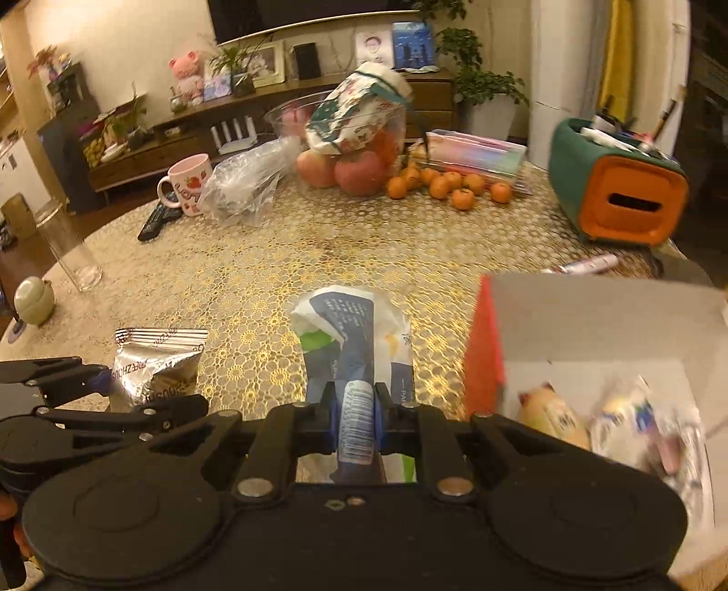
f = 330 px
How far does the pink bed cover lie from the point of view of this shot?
I can't spot any pink bed cover.
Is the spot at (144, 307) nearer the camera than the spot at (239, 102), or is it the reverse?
The spot at (144, 307) is in front.
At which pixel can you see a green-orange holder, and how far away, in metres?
(624, 187), 0.303 m
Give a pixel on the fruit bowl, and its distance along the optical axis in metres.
(346, 137), 0.443 m
